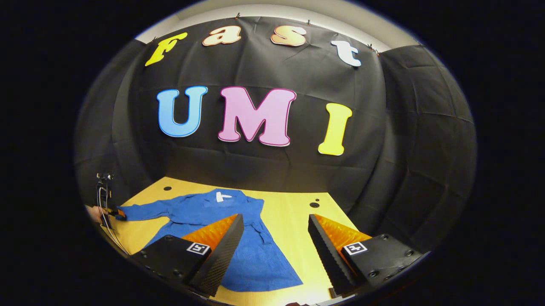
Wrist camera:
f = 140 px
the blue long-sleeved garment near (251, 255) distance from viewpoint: 31.7 cm.
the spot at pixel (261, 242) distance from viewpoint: 38.5 cm.
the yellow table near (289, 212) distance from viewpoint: 58.9 cm.
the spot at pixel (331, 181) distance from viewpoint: 77.3 cm.
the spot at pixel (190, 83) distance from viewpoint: 54.5 cm.
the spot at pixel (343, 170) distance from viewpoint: 75.4 cm.
